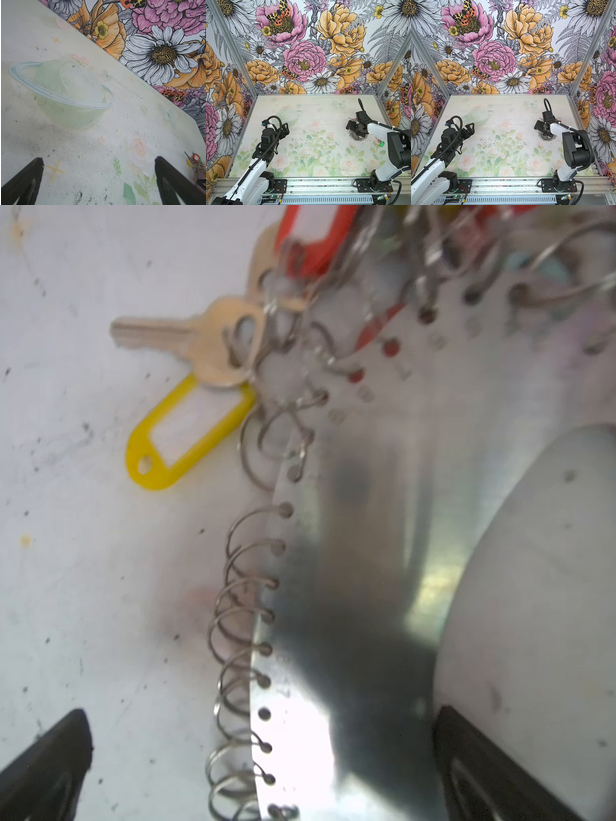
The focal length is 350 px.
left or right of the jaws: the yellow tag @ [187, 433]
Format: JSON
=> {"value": "left"}
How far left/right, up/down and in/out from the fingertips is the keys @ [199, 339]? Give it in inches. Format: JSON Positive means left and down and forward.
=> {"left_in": 0.7, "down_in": -3.5, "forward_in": 2.3}
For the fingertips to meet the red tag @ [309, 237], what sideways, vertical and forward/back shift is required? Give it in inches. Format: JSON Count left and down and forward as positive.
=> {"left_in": -0.6, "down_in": -4.3, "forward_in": 2.0}
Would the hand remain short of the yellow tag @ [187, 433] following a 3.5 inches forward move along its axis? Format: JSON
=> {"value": false}
